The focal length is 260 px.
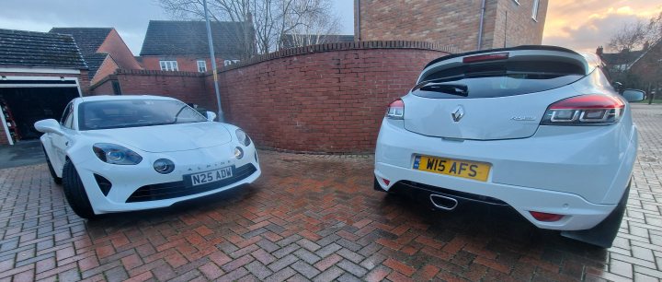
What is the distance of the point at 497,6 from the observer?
7.19m

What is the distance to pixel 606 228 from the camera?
160cm

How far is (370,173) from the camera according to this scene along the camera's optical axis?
3766mm

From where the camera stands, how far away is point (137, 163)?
225 centimetres

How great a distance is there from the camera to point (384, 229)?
221 cm

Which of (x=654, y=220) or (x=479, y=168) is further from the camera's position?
(x=654, y=220)

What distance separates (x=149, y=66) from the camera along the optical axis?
94.6ft

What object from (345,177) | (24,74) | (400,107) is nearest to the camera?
(400,107)

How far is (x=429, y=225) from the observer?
7.41 ft

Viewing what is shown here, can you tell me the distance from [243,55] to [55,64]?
706 cm

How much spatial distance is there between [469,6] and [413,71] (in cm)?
468

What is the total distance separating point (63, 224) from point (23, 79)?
35.1 ft

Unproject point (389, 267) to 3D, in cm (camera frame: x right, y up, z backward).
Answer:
(39, -83, -174)

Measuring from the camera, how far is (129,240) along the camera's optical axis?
7.00 feet

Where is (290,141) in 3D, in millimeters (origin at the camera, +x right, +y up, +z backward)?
(-834, -9, -5379)

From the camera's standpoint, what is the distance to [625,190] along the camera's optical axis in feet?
5.10

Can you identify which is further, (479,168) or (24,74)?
(24,74)

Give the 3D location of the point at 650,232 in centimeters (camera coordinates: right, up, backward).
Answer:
(251, -72, -207)

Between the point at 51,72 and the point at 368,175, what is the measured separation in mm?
12304

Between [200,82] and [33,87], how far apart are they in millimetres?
6412

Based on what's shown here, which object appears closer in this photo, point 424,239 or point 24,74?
point 424,239

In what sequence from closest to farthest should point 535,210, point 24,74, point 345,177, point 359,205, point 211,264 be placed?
1. point 535,210
2. point 211,264
3. point 359,205
4. point 345,177
5. point 24,74

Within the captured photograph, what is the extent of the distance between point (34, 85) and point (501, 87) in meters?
13.7
